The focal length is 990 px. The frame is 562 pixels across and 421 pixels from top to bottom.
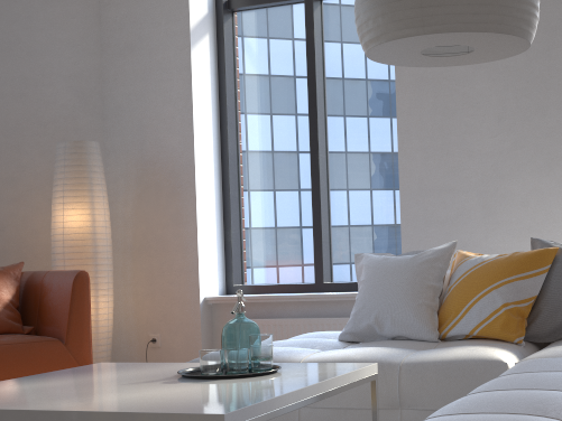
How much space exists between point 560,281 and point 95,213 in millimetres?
2868

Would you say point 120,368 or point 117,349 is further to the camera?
point 117,349

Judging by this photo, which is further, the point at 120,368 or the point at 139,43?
the point at 139,43

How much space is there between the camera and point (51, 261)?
626 centimetres

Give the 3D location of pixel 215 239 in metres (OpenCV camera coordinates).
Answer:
(-0.41, 0.18, 6.33)

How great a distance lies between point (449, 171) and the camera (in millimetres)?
5472

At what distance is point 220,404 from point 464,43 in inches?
55.6

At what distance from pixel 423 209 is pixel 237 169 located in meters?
1.50

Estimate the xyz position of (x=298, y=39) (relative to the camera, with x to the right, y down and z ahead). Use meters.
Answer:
(0.12, -1.09, 6.39)

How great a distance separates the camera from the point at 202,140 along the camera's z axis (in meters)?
6.24

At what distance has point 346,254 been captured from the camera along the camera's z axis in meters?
6.21

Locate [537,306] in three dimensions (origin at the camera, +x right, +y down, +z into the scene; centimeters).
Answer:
(108, 40, 411)

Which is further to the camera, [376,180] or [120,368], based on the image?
[376,180]

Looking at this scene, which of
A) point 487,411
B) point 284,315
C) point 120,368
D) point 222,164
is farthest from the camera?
point 222,164

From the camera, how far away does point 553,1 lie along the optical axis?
17.3 feet

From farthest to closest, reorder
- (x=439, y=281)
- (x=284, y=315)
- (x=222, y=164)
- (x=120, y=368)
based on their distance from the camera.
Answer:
1. (x=222, y=164)
2. (x=284, y=315)
3. (x=439, y=281)
4. (x=120, y=368)

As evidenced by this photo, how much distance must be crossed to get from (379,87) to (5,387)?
367 centimetres

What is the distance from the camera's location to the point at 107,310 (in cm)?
587

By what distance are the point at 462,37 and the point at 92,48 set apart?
3842 millimetres

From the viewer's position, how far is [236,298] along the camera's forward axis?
6.06 metres

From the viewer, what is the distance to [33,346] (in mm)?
4968

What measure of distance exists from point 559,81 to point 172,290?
2.63m

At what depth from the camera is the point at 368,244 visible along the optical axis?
615 centimetres
